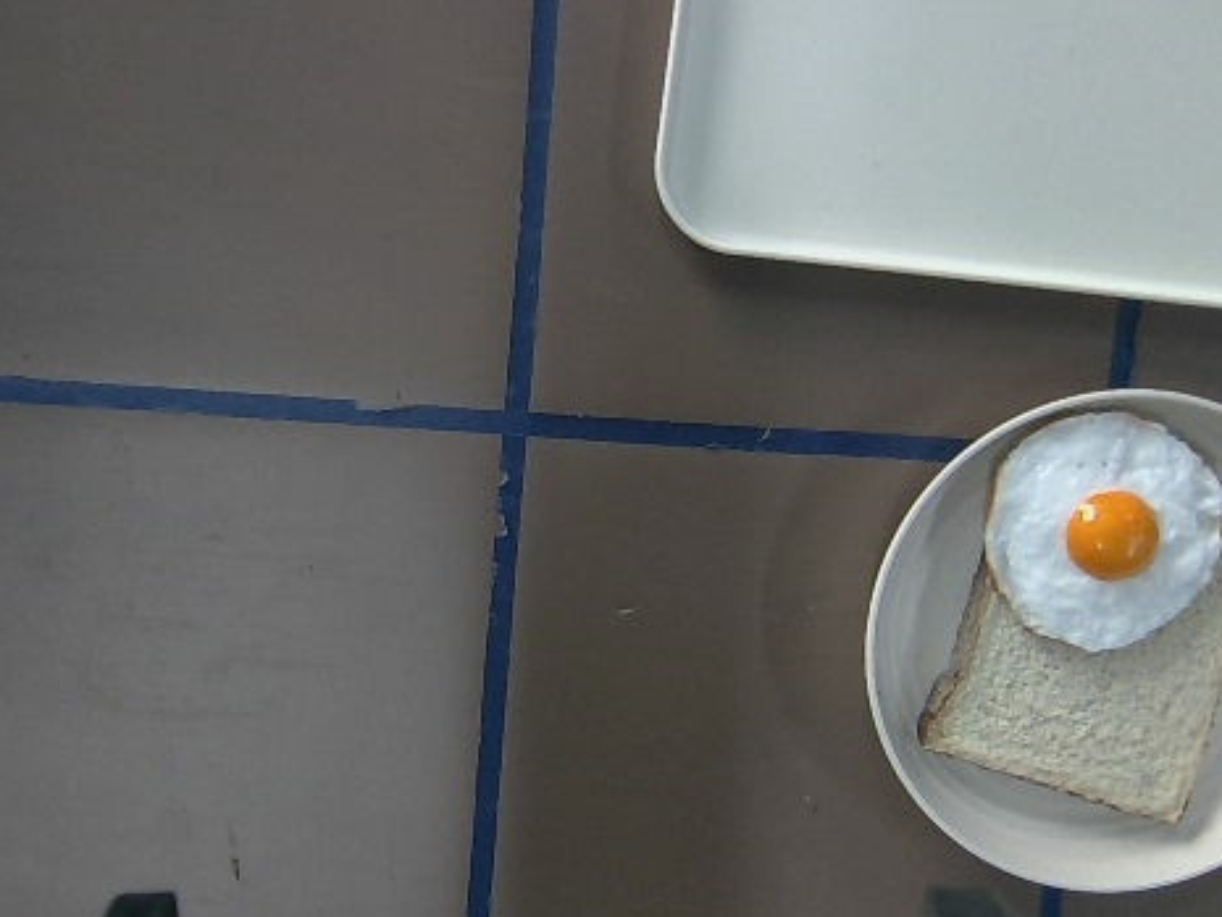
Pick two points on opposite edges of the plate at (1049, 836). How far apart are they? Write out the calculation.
True size ≈ 19.4 cm
Edge pixels: (1072, 398), (1072, 889)
Size in pixels = 889 − 398 = 491 px
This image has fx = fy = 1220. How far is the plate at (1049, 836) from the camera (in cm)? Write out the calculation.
Distance = focal length × true size ÷ size in pixels = 1220 × 19.4 ÷ 491 = 48.2 cm
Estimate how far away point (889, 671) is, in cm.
48.1
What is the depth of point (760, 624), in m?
0.498
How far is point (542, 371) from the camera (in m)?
0.487
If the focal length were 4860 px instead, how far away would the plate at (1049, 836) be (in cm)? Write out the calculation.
Distance = focal length × true size ÷ size in pixels = 4860 × 19.4 ÷ 491 = 192.0 cm
